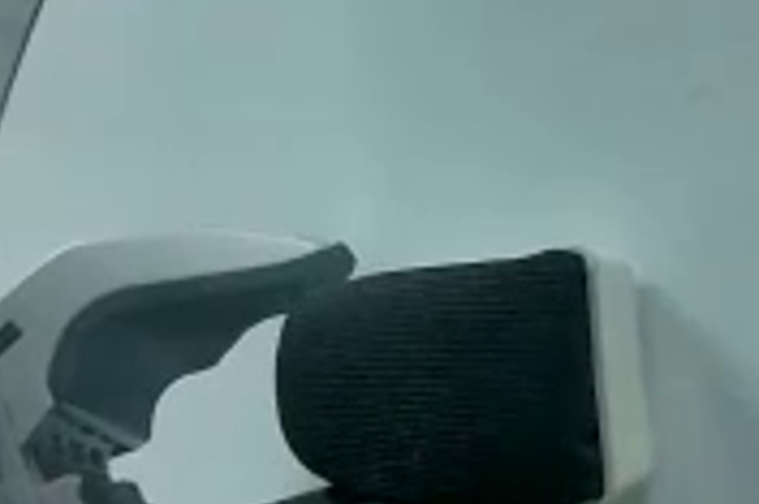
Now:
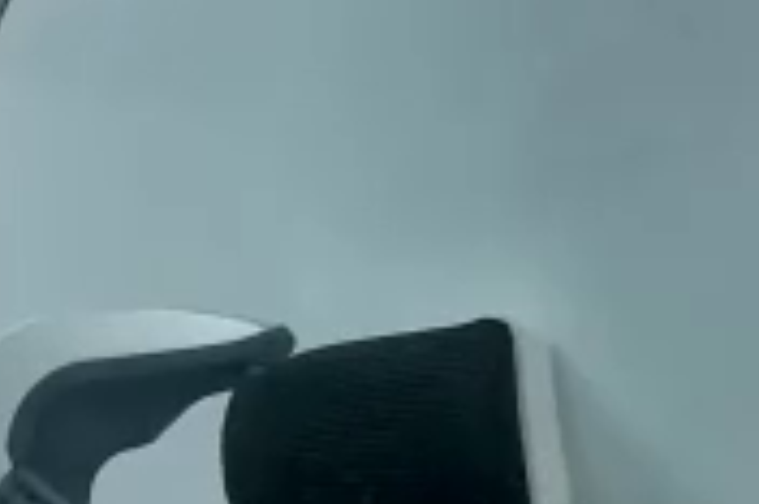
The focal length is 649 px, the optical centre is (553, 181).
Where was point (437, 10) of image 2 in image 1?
out of view
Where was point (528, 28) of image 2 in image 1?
out of view
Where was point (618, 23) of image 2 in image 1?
out of view
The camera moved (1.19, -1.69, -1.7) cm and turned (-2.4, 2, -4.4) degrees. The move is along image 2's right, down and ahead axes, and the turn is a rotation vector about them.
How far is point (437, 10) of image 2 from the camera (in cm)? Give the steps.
Same point in image 1: out of view, so can't triangulate
Depth by eye ≈ 21.0 cm
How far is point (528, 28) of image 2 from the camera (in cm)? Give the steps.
Same point in image 1: out of view, so can't triangulate
Depth by eye ≈ 18.7 cm
